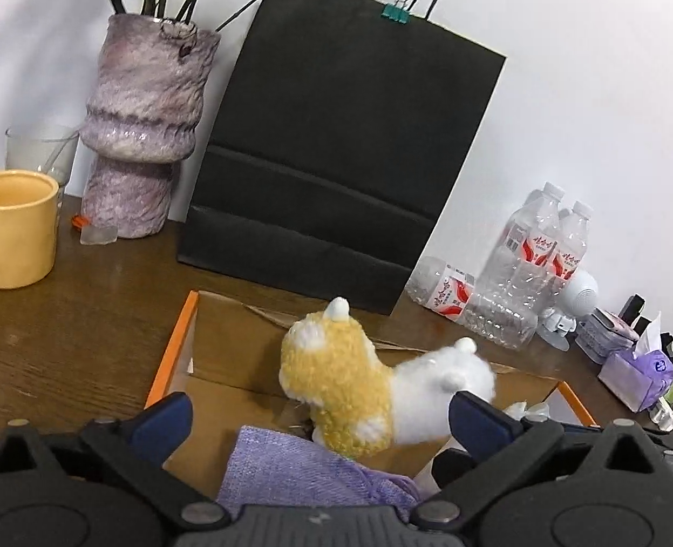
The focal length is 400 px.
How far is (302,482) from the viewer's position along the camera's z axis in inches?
7.03

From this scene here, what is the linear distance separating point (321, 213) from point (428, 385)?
0.788 feet

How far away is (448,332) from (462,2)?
437 millimetres

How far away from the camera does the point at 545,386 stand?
0.327 metres

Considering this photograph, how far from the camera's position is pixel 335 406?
0.731 ft

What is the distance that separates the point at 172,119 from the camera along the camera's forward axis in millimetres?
360

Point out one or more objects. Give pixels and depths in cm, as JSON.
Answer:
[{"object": "purple cloth", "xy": [303, 474], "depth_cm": 18.4}, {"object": "orange-edged cardboard box", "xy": [171, 350], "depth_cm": 18.9}, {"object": "black paper bag", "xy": [341, 167], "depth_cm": 39.8}, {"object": "yellow mug", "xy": [12, 231], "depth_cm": 24.5}]

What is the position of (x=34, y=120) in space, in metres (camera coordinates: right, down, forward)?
(-0.416, -0.222, 0.417)

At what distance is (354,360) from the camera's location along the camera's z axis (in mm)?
226

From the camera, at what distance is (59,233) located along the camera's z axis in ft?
1.202

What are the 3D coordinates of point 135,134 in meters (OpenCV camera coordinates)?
(-0.195, -0.139, 0.345)

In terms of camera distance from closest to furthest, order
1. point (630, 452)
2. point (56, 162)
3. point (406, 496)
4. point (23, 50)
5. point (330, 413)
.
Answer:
1. point (630, 452)
2. point (406, 496)
3. point (330, 413)
4. point (56, 162)
5. point (23, 50)

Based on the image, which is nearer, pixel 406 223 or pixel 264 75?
pixel 264 75

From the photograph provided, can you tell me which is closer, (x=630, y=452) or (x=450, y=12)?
(x=630, y=452)

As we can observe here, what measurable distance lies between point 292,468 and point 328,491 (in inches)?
0.88

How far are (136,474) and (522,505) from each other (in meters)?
0.072

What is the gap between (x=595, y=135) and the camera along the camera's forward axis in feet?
1.705

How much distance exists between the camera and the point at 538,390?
32.7cm
